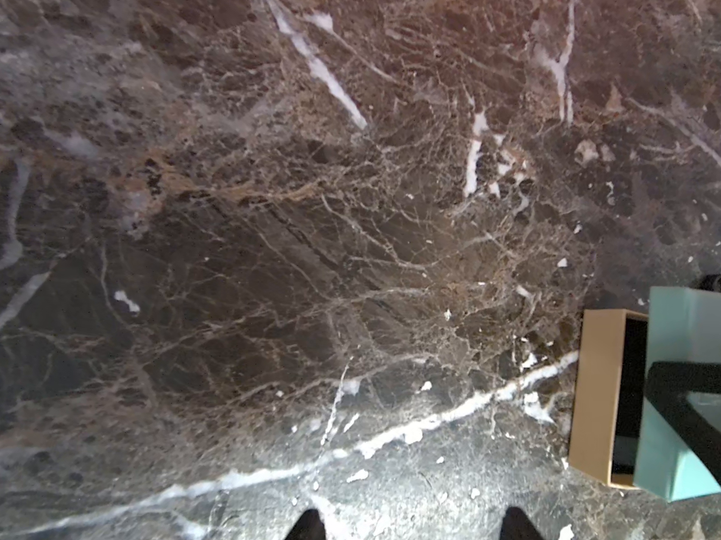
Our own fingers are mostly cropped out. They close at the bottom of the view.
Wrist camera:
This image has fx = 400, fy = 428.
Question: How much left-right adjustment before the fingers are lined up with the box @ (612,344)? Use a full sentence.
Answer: Relative to the jaws, the side-to-side position of the box @ (612,344) is 3.9 in right.

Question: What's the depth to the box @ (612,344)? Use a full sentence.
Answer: From the lens, the box @ (612,344) is about 7.6 in away.

